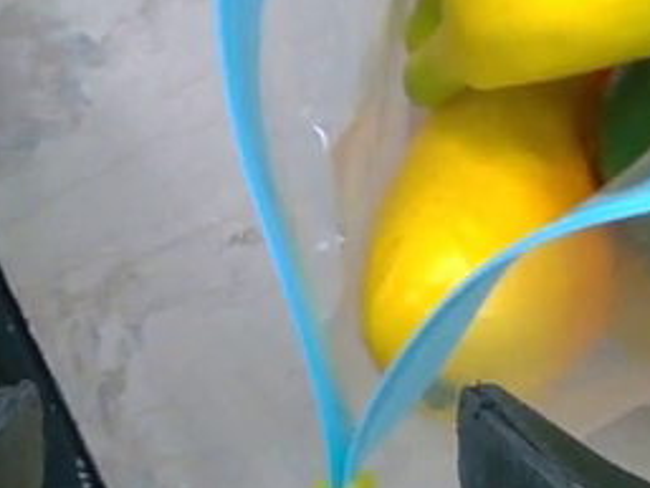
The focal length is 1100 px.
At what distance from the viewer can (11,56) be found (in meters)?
0.475

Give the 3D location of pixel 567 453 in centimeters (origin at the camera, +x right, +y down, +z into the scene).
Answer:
(2.4, 2.1, 11.4)

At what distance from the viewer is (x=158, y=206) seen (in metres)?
0.424

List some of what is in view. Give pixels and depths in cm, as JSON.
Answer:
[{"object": "lemon", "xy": [474, 223], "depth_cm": 23.0}]

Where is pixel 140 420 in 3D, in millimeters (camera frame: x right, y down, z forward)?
(-68, 64, 398)

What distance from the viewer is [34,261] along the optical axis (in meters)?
0.437

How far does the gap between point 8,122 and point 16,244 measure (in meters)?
0.057

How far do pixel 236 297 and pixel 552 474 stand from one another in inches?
11.75

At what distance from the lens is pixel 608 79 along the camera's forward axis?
244 millimetres

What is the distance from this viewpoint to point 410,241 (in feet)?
0.766

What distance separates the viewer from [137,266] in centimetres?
41.9

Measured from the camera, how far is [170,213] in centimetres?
42.1

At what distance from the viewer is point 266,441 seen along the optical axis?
0.378 meters
